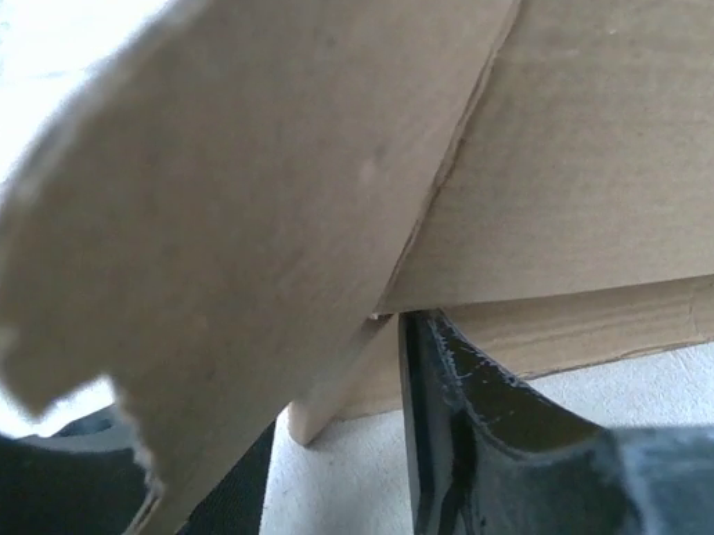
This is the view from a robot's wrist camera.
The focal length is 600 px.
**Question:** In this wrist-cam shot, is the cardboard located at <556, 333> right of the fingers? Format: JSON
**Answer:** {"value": true}

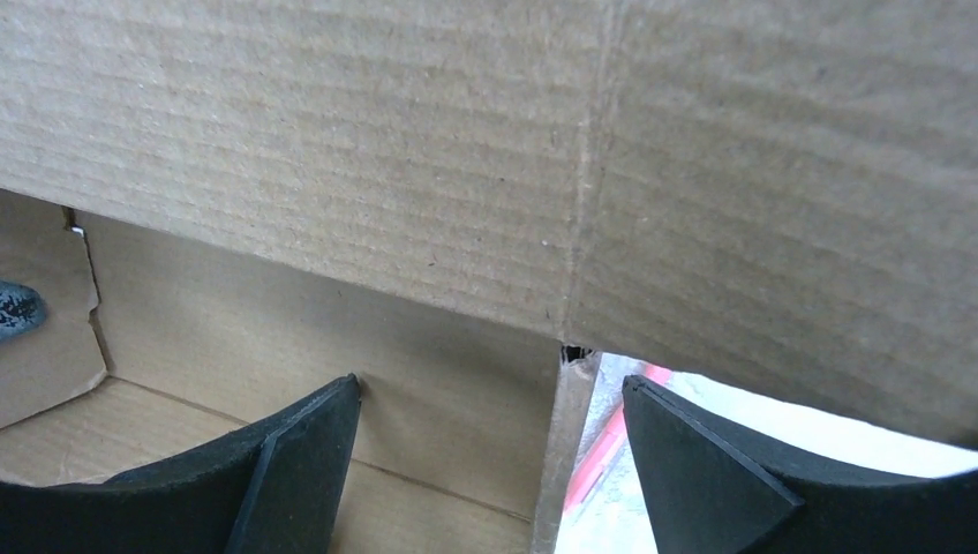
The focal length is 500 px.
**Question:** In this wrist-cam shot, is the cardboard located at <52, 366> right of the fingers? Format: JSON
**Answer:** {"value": false}

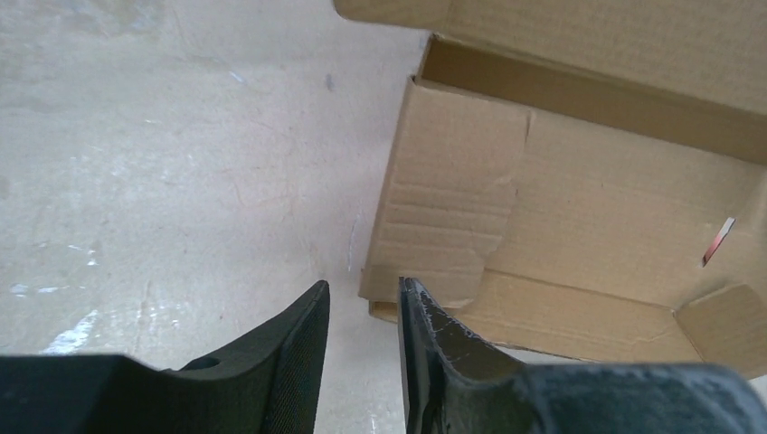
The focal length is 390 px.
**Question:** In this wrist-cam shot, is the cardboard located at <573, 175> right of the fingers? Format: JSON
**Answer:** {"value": true}

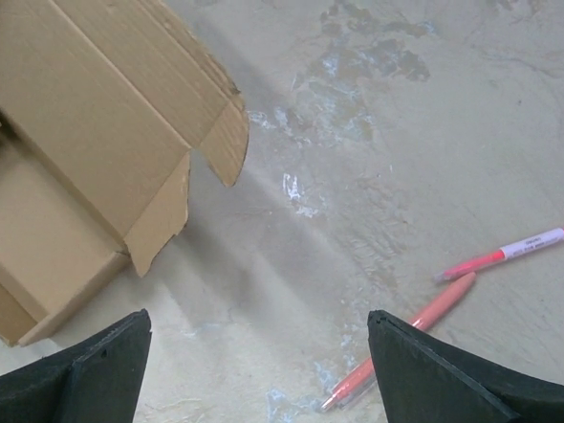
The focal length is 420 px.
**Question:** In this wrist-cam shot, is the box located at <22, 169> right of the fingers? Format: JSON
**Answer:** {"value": false}

